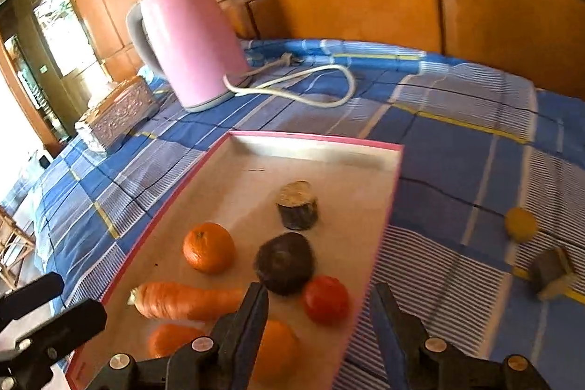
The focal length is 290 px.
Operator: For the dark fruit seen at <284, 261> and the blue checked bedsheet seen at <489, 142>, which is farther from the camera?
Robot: blue checked bedsheet
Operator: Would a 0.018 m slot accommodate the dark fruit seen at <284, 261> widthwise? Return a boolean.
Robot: False
